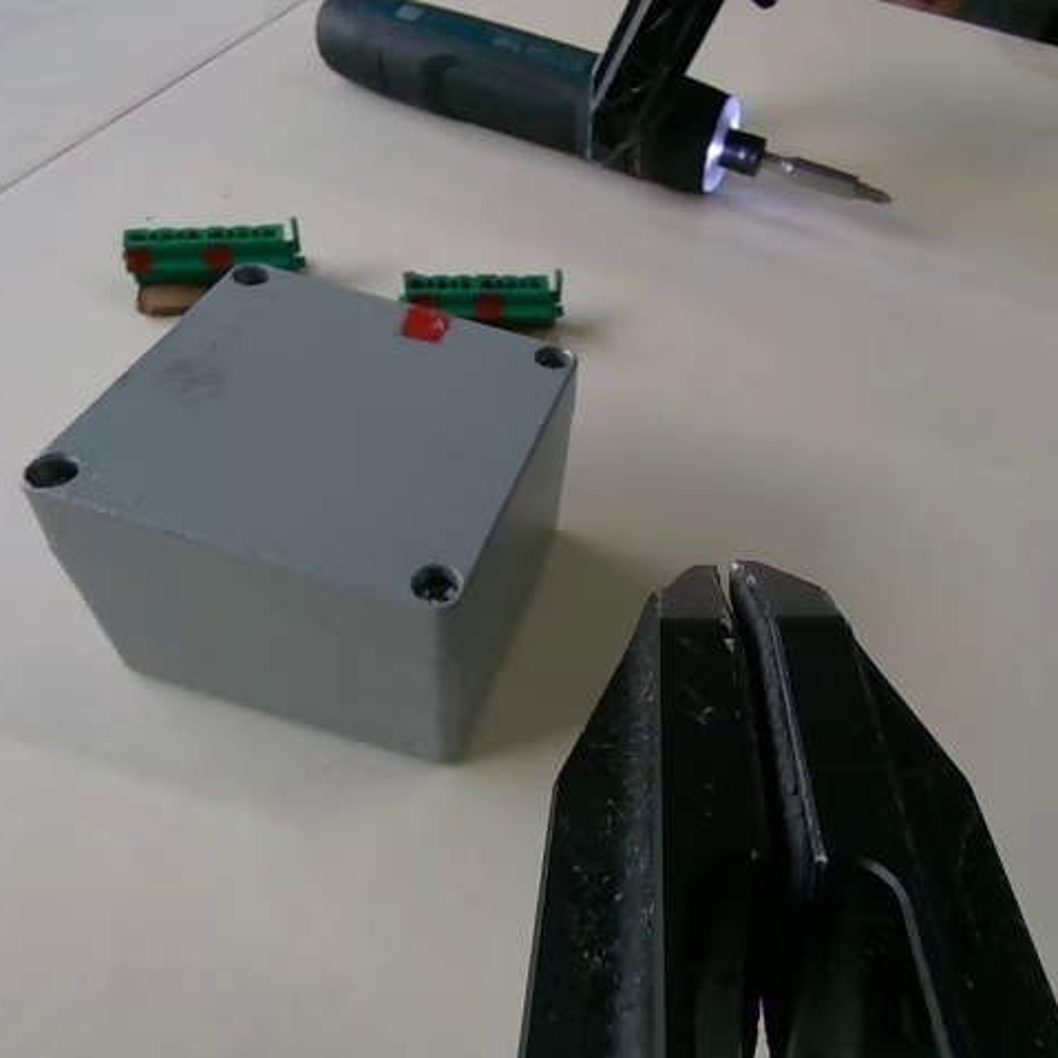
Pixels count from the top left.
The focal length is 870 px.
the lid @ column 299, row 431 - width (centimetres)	7.6
